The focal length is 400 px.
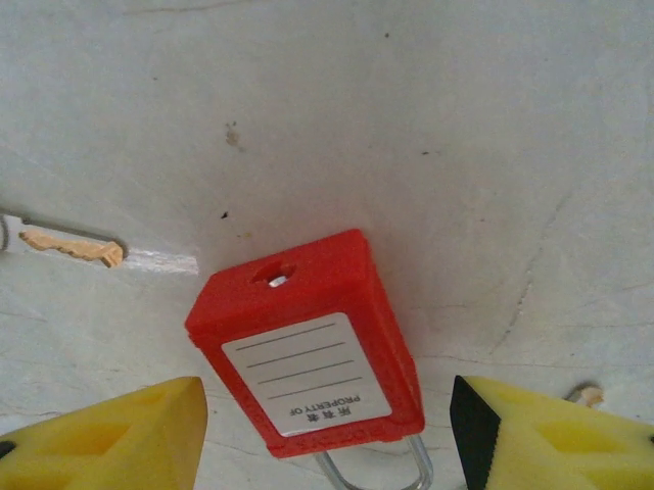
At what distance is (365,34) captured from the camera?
2.76 inches

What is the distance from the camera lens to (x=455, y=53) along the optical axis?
70mm

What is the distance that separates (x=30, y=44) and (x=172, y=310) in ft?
0.21

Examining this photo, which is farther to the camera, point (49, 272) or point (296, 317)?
point (49, 272)

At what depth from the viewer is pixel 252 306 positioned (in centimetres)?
7.7

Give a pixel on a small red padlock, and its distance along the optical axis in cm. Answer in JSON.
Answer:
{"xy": [307, 342], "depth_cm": 7.8}

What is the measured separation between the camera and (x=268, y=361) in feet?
0.27

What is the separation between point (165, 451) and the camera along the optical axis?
7.2 centimetres

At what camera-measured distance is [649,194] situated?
3.15 inches

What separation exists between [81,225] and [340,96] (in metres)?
0.07

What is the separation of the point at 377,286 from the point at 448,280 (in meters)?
0.02

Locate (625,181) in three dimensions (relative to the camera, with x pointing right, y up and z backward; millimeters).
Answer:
(60, 13, -79)

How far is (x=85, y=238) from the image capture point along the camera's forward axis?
3.70 inches

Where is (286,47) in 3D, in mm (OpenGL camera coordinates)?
(-6, 36, -72)

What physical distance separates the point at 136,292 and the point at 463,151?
3.31 inches

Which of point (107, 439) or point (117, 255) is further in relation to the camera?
point (117, 255)

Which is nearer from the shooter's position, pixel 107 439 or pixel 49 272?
pixel 107 439

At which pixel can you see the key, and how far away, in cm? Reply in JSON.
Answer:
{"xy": [66, 243], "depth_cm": 9.5}

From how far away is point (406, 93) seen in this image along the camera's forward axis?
74 millimetres
